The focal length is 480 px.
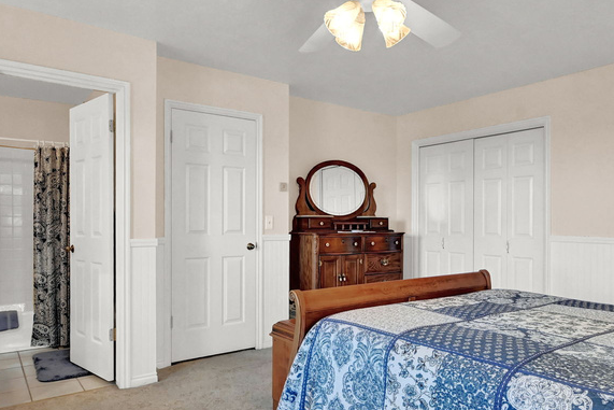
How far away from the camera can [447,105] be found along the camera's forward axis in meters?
5.14

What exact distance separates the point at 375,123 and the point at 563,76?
6.68 ft

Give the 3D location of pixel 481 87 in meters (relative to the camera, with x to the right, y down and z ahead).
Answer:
(1.65, -1.10, 4.52)

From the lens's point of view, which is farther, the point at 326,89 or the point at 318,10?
the point at 326,89

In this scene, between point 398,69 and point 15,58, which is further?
point 398,69

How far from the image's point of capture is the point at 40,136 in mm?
4674

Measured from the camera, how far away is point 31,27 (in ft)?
9.86

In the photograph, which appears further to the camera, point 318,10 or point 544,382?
point 318,10

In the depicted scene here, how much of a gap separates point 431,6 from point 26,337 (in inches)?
171

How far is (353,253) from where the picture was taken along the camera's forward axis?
4.63 meters

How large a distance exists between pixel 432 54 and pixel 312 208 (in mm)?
1942

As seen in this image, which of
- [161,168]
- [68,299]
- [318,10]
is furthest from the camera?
[68,299]

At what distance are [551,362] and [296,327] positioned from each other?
113 cm

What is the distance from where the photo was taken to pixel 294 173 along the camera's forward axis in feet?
16.2

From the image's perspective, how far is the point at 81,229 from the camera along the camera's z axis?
3.73 metres

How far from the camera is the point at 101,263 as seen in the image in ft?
11.4

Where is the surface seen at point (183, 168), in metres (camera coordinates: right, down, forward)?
(-0.99, -0.29, 3.93)

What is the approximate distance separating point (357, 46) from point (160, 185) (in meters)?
2.18

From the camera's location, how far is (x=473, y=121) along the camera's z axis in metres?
4.88

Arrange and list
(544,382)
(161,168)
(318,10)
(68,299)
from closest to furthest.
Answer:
(544,382) → (318,10) → (161,168) → (68,299)

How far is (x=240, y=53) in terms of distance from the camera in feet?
12.0

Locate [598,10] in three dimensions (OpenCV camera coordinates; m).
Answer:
(1.73, -1.15, 2.84)

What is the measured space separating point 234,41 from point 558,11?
208 centimetres
